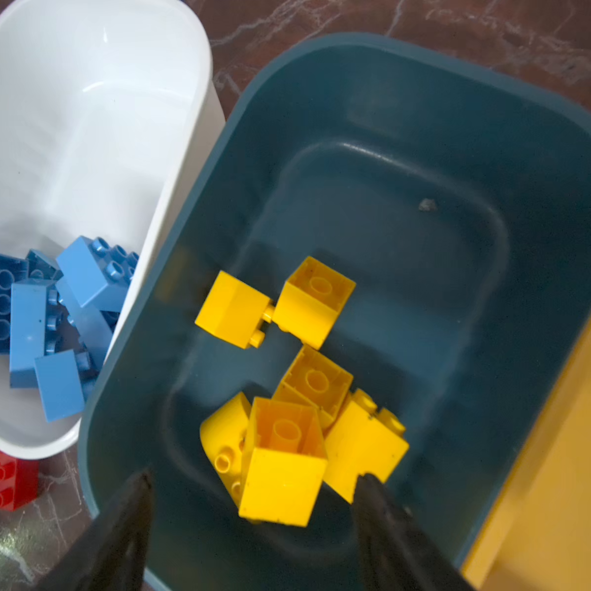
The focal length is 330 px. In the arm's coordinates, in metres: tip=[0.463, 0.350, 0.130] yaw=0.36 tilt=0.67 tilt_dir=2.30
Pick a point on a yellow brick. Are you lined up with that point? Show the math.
Yellow brick: pixel (282, 460)
Where the gripper would land if it went straight down: (279, 439)
Gap right in the image ≈ 0.002 m
Gap up in the image ≈ -0.007 m
Image right, in the arm's axes = (cos(yaw), sin(yaw)) = (cos(0.36), sin(0.36)) = (0.936, 0.352)
Image up, in the arm's axes = (-sin(yaw), cos(yaw)) = (-0.352, 0.936)
Move = gap right * image right + gap up * image up = 0.002 * (0.936, 0.352) + (-0.007) * (-0.352, 0.936) = (0.004, -0.006) m
Target = tip + move = (0.463, 0.350) + (0.004, -0.006) = (0.467, 0.344) m
Length of the move = sqrt(0.004^2 + (-0.006)^2) = 0.007 m
Lined up (within 0.02 m)? 0.007 < 0.02, so yes
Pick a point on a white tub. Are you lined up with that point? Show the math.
White tub: pixel (74, 102)
Where the gripper would land if it went straight down: (279, 439)
Gap right in the image ≈ -0.163 m
Gap up in the image ≈ 0.215 m
Image right, in the arm's axes = (cos(yaw), sin(yaw)) = (cos(0.36), sin(0.36)) = (0.936, 0.352)
Image up, in the arm's axes = (-sin(yaw), cos(yaw)) = (-0.352, 0.936)
Move = gap right * image right + gap up * image up = -0.163 * (0.936, 0.352) + 0.215 * (-0.352, 0.936) = (-0.228, 0.144) m
Target = tip + move = (0.463, 0.350) + (-0.228, 0.144) = (0.235, 0.494) m
Length of the move = sqrt((-0.228)^2 + 0.144^2) = 0.270 m
Lined up (within 0.02 m)? 0.270 >= 0.02, so no
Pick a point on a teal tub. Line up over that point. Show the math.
Teal tub: pixel (556, 153)
Where the gripper would land if it went straight down: (279, 439)
Gap right in the image ≈ 0.115 m
Gap up in the image ≈ 0.109 m
Image right, in the arm's axes = (cos(yaw), sin(yaw)) = (cos(0.36), sin(0.36)) = (0.936, 0.352)
Image up, in the arm's axes = (-sin(yaw), cos(yaw)) = (-0.352, 0.936)
Move = gap right * image right + gap up * image up = 0.115 * (0.936, 0.352) + 0.109 * (-0.352, 0.936) = (0.069, 0.143) m
Target = tip + move = (0.463, 0.350) + (0.069, 0.143) = (0.532, 0.493) m
Length of the move = sqrt(0.069^2 + 0.143^2) = 0.159 m
Already lined up (within 0.02 m)? 0.159 >= 0.02, so no
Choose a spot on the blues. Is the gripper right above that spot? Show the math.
Blues: pixel (29, 317)
Where the gripper would land if it went straight down: (279, 439)
Gap right in the image ≈ -0.161 m
Gap up in the image ≈ 0.056 m
Image right, in the arm's axes = (cos(yaw), sin(yaw)) = (cos(0.36), sin(0.36)) = (0.936, 0.352)
Image up, in the arm's axes = (-sin(yaw), cos(yaw)) = (-0.352, 0.936)
Move = gap right * image right + gap up * image up = -0.161 * (0.936, 0.352) + 0.056 * (-0.352, 0.936) = (-0.170, -0.004) m
Target = tip + move = (0.463, 0.350) + (-0.170, -0.004) = (0.293, 0.346) m
Length of the move = sqrt((-0.170)^2 + (-0.004)^2) = 0.170 m
Lined up (within 0.02 m)? 0.170 >= 0.02, so no
